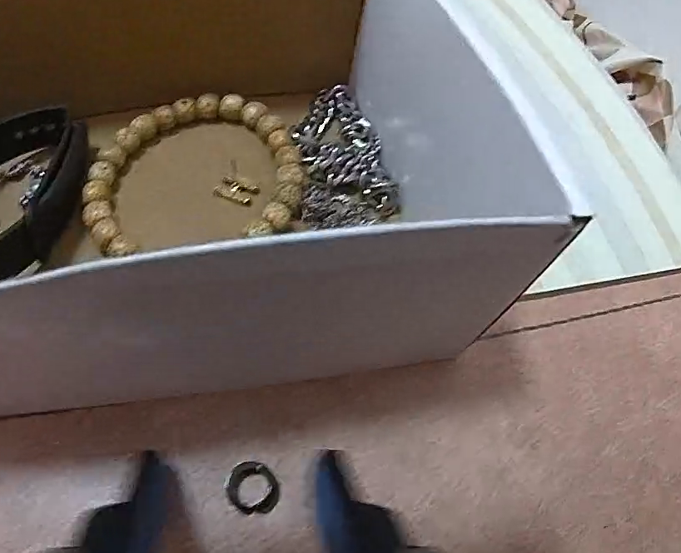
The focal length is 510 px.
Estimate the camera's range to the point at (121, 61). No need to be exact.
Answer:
157 mm.
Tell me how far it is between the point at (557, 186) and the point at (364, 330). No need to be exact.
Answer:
They're about 52 mm apart.
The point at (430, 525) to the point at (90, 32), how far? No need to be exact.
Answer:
Estimated: 184 mm.
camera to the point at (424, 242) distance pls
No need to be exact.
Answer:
84 mm from the camera.
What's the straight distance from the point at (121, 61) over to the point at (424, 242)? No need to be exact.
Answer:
About 134 mm.
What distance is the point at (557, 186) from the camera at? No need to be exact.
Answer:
The depth is 95 mm.
